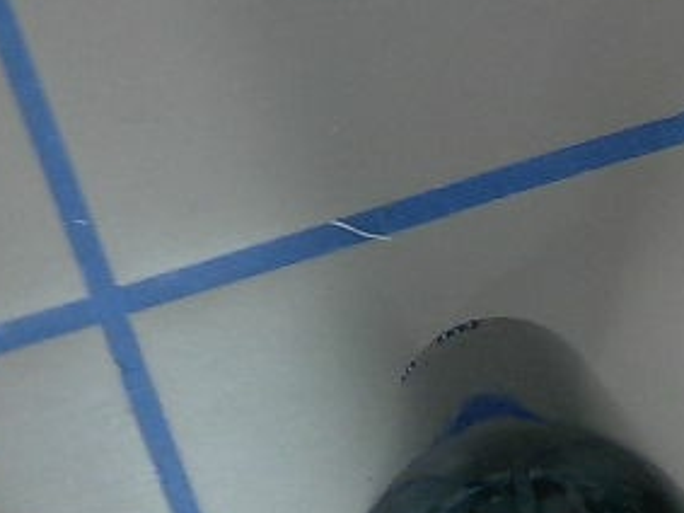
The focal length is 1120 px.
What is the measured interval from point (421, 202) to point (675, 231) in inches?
3.70

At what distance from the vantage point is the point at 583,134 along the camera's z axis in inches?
15.89

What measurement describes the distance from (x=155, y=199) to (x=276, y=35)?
0.074m

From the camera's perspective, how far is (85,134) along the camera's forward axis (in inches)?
16.58

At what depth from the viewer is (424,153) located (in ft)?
1.345

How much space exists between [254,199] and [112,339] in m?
0.075

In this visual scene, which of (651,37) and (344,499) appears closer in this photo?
(651,37)

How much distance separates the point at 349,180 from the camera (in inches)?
16.29

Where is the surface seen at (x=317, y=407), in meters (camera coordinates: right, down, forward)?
(-0.009, 0.057, 0.424)

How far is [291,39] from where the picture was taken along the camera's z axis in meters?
0.410

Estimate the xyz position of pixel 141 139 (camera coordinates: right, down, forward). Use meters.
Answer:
(-0.071, -0.042, 0.419)

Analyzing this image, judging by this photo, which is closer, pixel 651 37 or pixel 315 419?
pixel 651 37

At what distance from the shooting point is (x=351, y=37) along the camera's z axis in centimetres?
40.8

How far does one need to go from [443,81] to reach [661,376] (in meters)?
0.136

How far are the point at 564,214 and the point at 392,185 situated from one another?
0.209ft

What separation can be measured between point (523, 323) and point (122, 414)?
0.509 feet

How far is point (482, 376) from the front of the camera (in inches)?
11.76

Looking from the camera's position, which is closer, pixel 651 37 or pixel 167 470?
pixel 651 37

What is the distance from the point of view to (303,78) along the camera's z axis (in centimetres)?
41.2

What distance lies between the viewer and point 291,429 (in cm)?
42.6

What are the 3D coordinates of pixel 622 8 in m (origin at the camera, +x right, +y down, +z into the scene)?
(0.099, -0.088, 0.398)
